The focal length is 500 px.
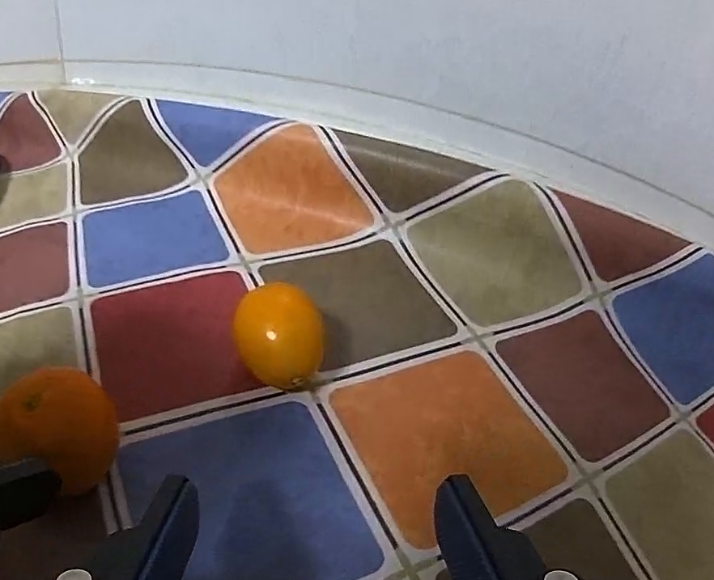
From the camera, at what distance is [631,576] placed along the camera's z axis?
132 mm

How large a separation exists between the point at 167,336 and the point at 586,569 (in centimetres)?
17.6

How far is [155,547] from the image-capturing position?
0.08m

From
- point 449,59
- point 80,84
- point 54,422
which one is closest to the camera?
point 54,422

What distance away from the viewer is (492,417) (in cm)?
17.8

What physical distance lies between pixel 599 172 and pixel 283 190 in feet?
0.54

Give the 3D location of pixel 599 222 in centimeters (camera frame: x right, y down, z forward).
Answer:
(11.6, -3.4, 21.9)

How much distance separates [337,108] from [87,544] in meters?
0.23

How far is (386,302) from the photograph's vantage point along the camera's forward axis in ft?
0.72

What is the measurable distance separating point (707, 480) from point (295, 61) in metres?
0.29

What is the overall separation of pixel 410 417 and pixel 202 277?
10.9cm

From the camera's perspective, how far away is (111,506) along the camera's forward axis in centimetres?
13.0

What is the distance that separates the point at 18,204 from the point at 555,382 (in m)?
0.30

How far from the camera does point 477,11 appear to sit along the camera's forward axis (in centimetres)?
21.0

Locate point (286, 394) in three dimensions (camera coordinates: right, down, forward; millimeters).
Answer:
(-25, 37, 173)

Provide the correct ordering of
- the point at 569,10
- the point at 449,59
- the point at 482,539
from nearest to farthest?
the point at 482,539, the point at 569,10, the point at 449,59

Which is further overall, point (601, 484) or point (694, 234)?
point (694, 234)

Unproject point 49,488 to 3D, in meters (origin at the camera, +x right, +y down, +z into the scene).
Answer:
(-0.077, 0.048, 0.100)

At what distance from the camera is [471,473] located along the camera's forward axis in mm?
158

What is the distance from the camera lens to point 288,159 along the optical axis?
246mm

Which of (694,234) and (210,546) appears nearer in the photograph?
(210,546)

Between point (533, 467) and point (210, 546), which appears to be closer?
point (210, 546)

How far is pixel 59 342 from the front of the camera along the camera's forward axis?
174mm
